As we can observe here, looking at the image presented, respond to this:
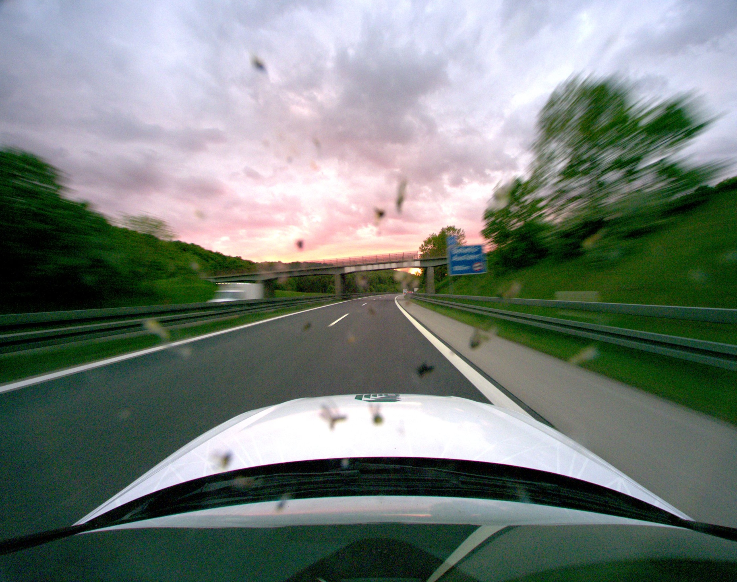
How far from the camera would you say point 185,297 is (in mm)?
36091

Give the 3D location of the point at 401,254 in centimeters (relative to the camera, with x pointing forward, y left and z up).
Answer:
(4499, -447, 561)

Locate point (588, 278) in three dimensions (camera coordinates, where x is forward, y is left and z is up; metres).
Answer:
(13.11, -10.21, 0.53)

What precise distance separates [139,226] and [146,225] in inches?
144

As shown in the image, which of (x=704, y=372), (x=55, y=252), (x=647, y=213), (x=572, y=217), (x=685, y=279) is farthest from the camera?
(x=55, y=252)

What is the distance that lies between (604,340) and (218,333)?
11.6 m

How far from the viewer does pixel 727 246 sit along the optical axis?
8.57m

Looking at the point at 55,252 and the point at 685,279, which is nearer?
the point at 685,279

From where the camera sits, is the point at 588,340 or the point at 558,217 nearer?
the point at 588,340

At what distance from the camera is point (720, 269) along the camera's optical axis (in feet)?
25.3

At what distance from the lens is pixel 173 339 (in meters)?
9.00

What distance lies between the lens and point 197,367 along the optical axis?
5.69 metres

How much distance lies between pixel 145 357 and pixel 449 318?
1261 cm

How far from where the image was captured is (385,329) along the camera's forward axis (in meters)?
10.9

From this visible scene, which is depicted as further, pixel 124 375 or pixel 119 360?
pixel 119 360

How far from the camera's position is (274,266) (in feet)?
159

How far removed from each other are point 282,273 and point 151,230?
21.0 meters

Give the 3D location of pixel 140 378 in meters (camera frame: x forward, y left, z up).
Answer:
(4.99, 4.22, -1.59)

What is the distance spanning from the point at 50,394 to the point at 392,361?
18.7 ft

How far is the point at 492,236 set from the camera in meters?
24.6

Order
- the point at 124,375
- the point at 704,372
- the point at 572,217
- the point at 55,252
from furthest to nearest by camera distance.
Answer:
the point at 55,252, the point at 572,217, the point at 124,375, the point at 704,372

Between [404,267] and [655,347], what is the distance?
4433cm

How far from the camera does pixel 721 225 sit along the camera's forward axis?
1045cm
